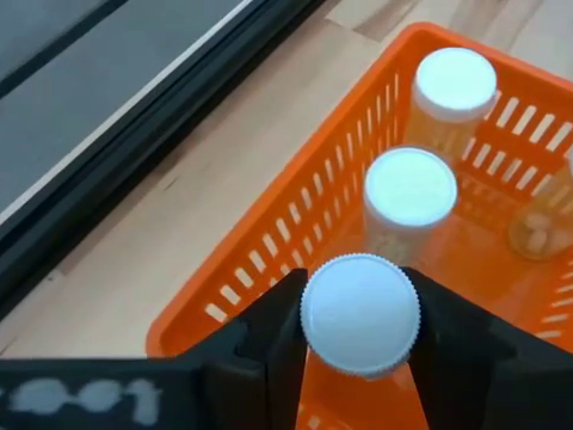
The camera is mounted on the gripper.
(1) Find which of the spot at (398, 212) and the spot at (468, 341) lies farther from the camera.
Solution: The spot at (398, 212).
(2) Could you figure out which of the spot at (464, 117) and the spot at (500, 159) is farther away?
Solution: The spot at (500, 159).
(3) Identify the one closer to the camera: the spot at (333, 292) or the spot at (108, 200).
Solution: The spot at (333, 292).
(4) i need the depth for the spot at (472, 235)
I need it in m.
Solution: 0.161 m.
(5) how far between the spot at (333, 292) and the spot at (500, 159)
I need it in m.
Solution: 0.117 m.
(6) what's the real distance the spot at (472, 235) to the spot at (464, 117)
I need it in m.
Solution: 0.062 m.
